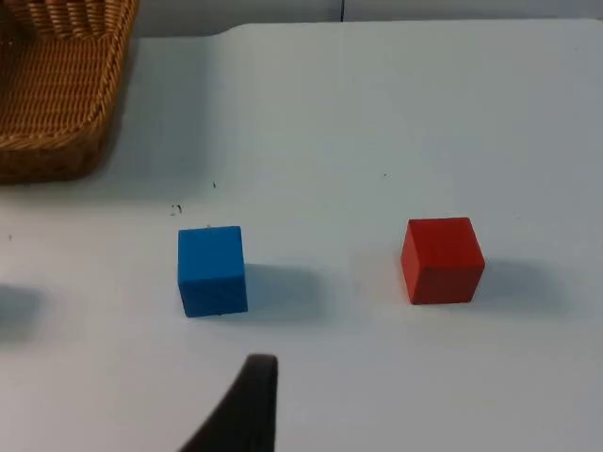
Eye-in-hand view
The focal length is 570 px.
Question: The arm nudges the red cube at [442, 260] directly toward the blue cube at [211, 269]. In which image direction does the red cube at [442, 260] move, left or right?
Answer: left

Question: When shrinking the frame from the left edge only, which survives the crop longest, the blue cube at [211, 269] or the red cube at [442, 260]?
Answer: the red cube

